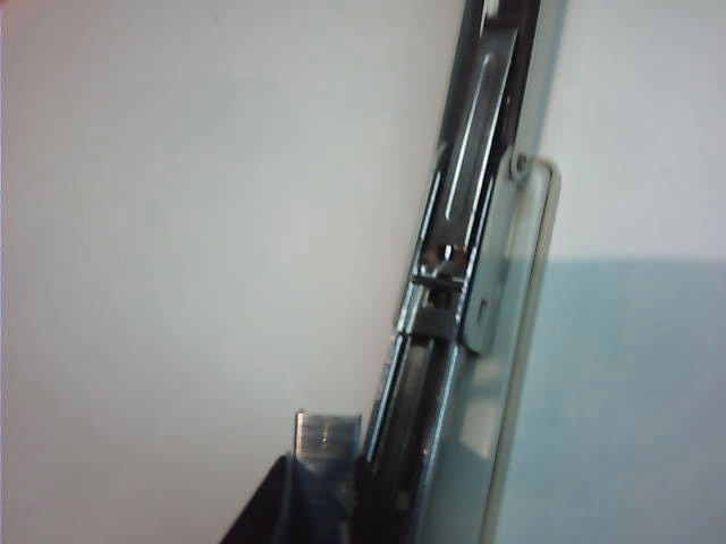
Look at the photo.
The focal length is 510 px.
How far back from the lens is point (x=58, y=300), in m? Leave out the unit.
0.218

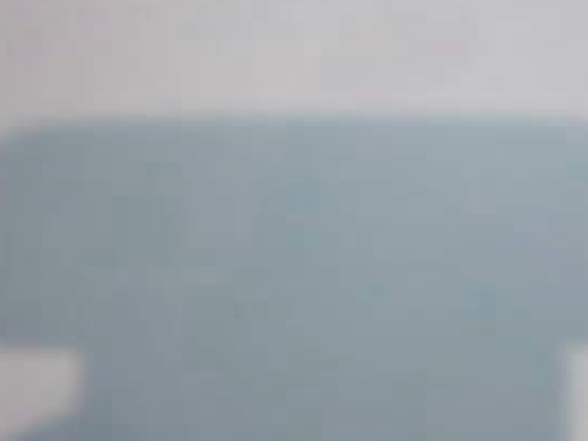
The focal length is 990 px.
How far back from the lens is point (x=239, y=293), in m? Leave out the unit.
0.101

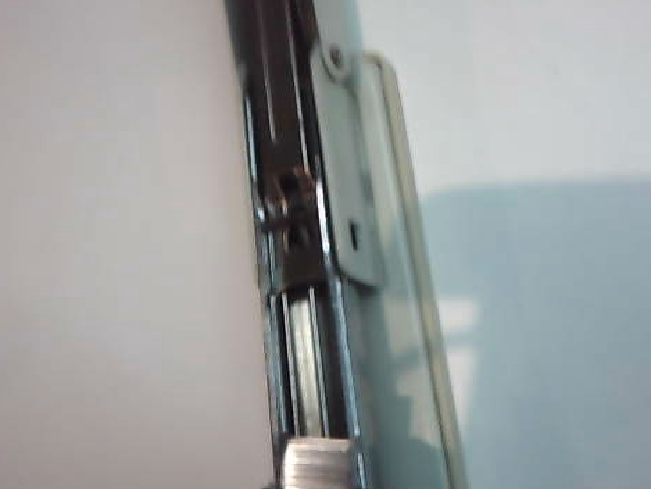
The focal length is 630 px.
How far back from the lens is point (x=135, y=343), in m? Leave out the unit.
0.164

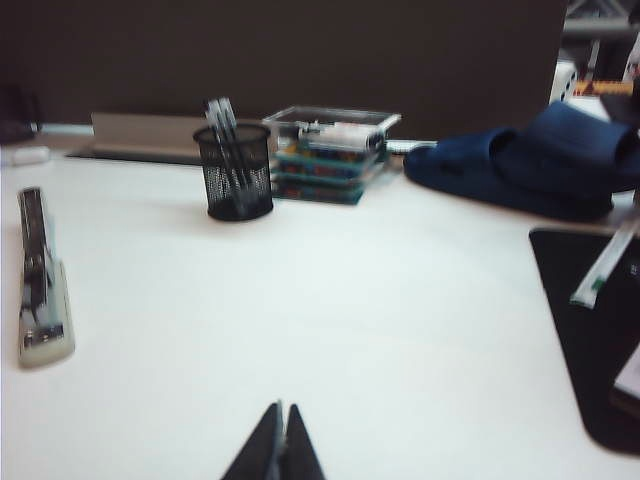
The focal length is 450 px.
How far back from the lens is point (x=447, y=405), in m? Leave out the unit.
0.297

